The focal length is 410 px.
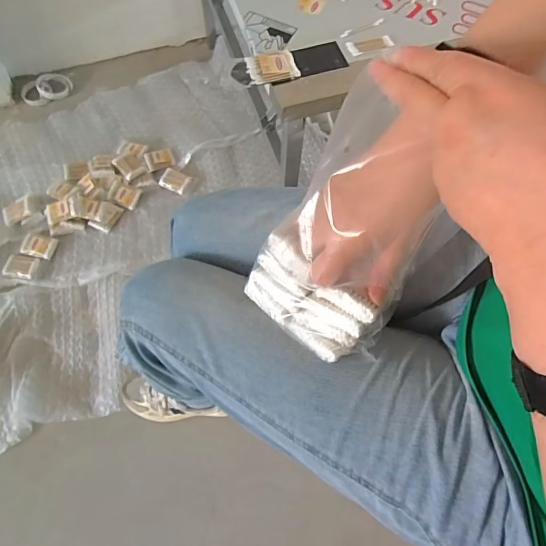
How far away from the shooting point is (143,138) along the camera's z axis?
1128mm

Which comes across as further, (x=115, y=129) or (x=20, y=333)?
(x=115, y=129)

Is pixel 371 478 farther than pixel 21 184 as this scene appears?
No

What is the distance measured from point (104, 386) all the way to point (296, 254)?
2.278 ft

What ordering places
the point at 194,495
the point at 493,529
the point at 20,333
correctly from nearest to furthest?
the point at 493,529
the point at 194,495
the point at 20,333

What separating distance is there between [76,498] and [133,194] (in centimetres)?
68.4

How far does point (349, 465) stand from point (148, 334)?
0.225m

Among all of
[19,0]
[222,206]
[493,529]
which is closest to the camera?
[493,529]

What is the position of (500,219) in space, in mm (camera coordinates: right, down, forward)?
(104, -25, 189)

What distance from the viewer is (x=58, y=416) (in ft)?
2.779

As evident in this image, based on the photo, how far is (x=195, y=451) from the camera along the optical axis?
0.828 metres

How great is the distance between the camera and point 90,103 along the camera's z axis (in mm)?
1148

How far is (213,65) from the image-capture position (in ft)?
3.922

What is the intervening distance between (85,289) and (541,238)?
960 mm

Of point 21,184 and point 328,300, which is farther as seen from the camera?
point 21,184

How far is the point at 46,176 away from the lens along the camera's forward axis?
3.489ft

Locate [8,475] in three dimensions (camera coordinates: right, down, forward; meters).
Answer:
(-0.531, 0.406, 0.831)

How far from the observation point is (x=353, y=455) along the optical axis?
339mm

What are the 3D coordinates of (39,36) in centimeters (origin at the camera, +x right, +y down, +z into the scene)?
(-63.4, -64.3, 109.8)

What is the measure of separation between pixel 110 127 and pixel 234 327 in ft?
3.144

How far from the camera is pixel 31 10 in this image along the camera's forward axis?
1.037m

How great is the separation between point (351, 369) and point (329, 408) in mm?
38

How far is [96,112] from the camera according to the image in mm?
1135
